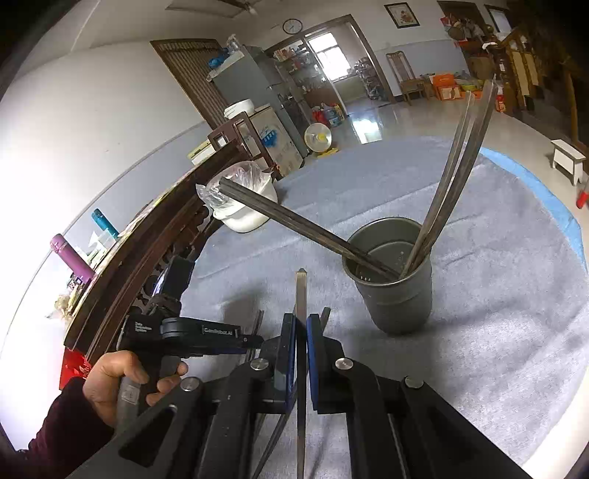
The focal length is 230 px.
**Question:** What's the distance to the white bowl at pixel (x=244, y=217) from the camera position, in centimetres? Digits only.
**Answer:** 52.5

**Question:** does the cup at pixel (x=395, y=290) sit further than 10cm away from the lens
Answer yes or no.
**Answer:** Yes

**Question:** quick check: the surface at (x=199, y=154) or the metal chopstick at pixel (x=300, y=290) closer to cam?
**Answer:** metal chopstick at pixel (x=300, y=290)

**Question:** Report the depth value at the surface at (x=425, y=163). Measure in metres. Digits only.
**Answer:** 0.412

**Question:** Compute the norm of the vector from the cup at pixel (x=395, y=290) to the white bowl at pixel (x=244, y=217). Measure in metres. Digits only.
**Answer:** 0.432

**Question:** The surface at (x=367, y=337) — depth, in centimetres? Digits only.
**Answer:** 23.7

